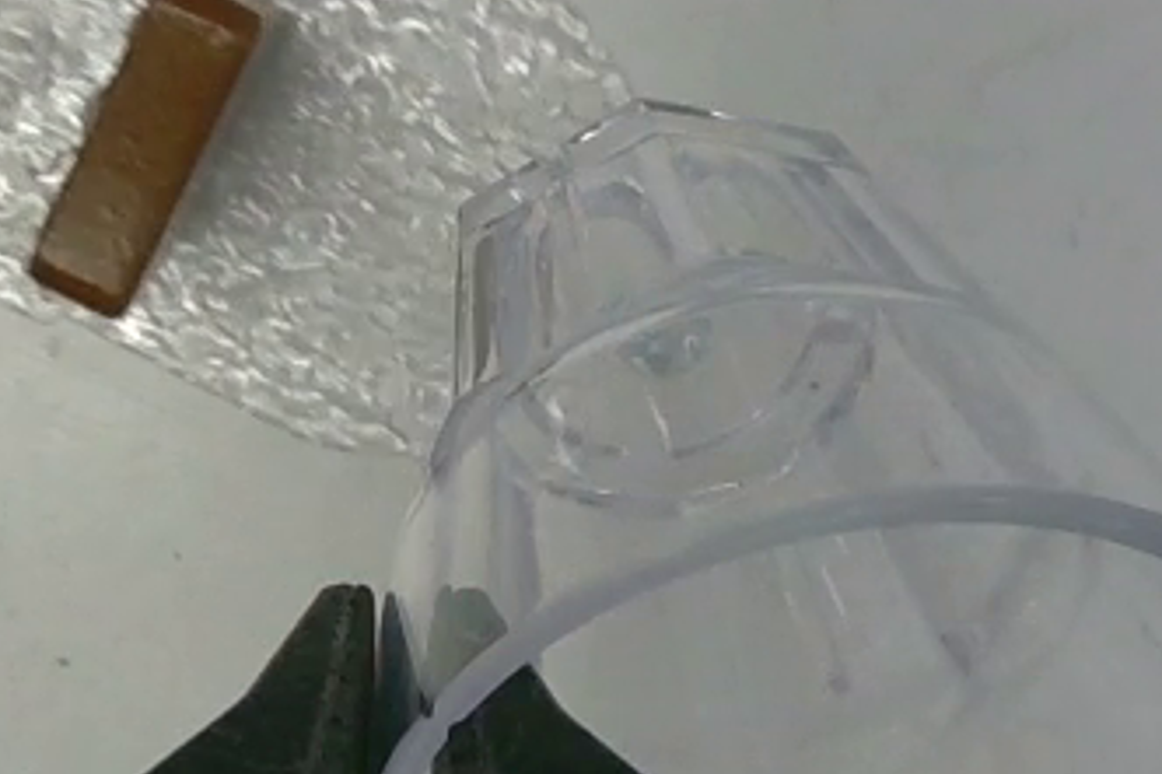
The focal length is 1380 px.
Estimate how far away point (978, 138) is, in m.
0.319
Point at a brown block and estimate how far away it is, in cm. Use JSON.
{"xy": [190, 50], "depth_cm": 22.7}
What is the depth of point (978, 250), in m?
0.327
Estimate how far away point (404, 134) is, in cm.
31.3
